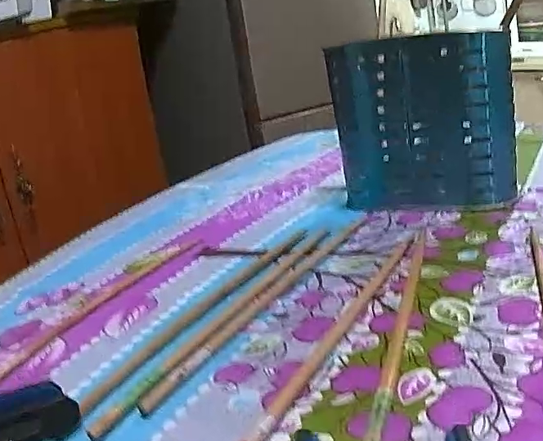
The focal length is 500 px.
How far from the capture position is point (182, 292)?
1.111 ft

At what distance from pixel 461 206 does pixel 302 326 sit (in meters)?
0.188

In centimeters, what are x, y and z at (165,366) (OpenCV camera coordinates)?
(-5.5, 7.1, 24.2)

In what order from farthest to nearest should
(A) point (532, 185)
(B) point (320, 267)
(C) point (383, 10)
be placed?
1. (C) point (383, 10)
2. (A) point (532, 185)
3. (B) point (320, 267)

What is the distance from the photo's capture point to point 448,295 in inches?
9.86

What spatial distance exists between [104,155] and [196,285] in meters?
0.830

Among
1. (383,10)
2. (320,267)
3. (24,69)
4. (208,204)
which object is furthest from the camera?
(383,10)

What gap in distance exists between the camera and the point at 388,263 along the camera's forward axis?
0.968ft

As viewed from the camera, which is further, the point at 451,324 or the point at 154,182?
the point at 154,182

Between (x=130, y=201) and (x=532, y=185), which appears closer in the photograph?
(x=532, y=185)

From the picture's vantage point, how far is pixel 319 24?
1209 millimetres

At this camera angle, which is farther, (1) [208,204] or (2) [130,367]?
(1) [208,204]

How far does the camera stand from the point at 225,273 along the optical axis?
0.352 m

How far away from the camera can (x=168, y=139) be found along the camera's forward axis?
130.4cm

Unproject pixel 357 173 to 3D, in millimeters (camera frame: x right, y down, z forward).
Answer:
(70, -40, 414)

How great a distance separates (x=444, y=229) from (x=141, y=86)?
97.8 cm

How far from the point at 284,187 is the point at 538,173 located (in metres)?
0.265

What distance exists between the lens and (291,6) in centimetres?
113.2

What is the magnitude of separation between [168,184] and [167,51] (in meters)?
0.340

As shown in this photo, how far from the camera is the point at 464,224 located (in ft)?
1.123

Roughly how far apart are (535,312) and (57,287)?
38.7cm

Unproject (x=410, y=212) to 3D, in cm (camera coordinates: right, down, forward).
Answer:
(10.8, -0.8, 38.8)

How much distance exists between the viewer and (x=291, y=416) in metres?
0.188
